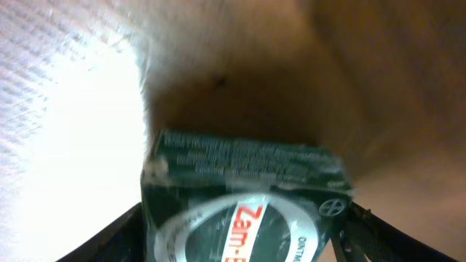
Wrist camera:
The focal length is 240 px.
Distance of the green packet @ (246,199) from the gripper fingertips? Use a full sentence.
Measured from the fingertips, the green packet @ (246,199) is 31 millimetres away.
